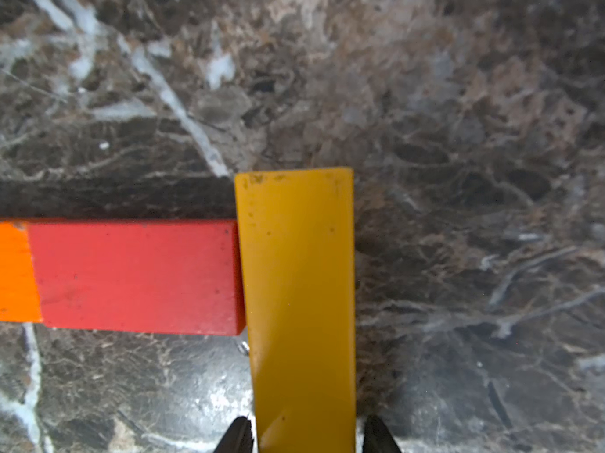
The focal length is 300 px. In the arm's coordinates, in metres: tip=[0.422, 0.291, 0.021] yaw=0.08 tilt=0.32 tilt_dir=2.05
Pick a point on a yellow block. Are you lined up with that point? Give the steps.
Yellow block: pixel (300, 319)
Where the gripper would land: (306, 428)
Offset right in the image ≈ -0.001 m
Offset up in the image ≈ 0.039 m
Image right, in the arm's axes = (cos(yaw), sin(yaw)) = (cos(0.08), sin(0.08)) = (0.997, 0.080)
Image up, in the arm's axes = (-sin(yaw), cos(yaw)) = (-0.080, 0.997)
Move = offset right × image right + offset up × image up = -0.001 × (0.997, 0.080) + 0.039 × (-0.080, 0.997) = (-0.004, 0.039) m
New position = tip + move = (0.422, 0.291) + (-0.004, 0.039) = (0.418, 0.330) m
Distance to move = √((-0.004)² + 0.039²) = 0.039 m
Lined up (within 0.02 m)? 0.039 ≥ 0.02, so no
